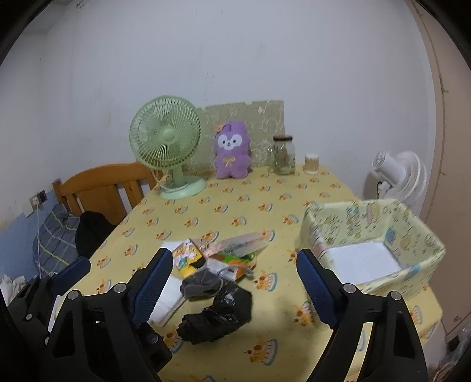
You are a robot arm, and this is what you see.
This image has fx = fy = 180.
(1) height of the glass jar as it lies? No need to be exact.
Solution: about 135 mm
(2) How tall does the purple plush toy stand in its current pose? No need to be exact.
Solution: about 186 mm
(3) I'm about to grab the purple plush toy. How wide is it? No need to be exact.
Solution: about 125 mm
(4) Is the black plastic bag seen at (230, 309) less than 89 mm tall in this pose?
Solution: yes
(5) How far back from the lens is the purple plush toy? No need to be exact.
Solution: about 632 mm
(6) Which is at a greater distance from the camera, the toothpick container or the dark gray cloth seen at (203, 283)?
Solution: the toothpick container
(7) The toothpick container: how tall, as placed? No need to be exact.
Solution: about 66 mm
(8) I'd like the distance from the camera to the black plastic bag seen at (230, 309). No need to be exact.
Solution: about 192 mm
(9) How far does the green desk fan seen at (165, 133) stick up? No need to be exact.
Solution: about 300 mm
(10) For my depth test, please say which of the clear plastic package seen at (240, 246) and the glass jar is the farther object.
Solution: the glass jar
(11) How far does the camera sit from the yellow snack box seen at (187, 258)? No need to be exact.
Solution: about 283 mm
